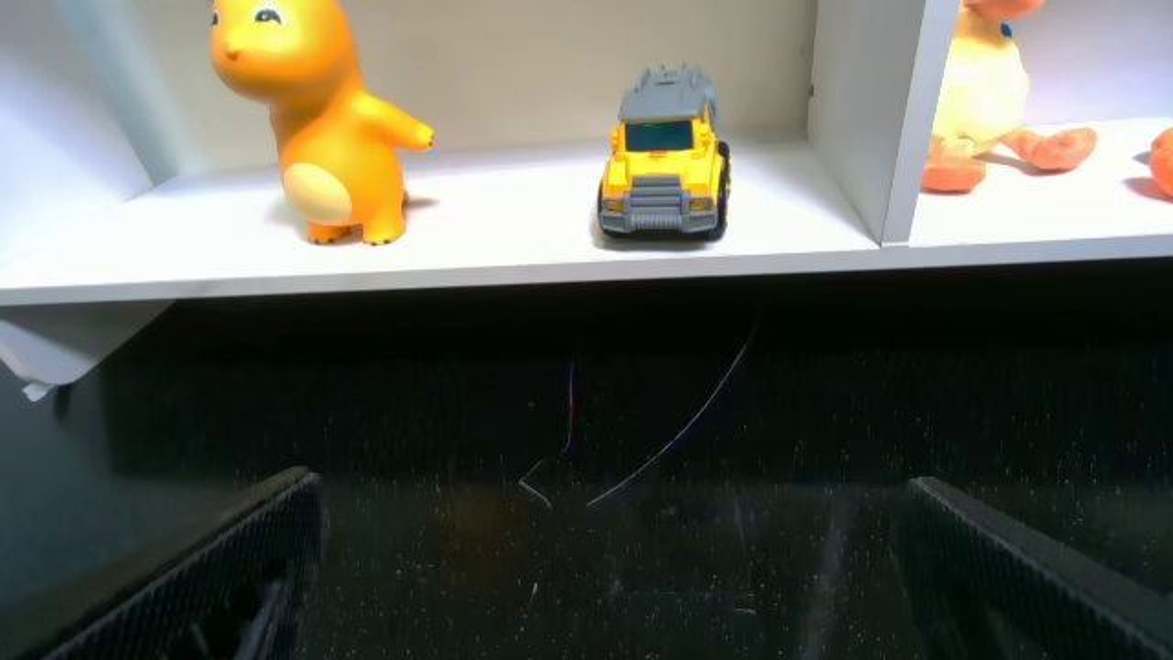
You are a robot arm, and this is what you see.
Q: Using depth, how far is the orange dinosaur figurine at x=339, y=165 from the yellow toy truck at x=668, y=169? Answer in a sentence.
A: The direct distance between the orange dinosaur figurine at x=339, y=165 and the yellow toy truck at x=668, y=169 works out to 6.9 in.
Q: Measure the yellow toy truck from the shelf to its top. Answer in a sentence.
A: The yellow toy truck stands 2.7 in high.
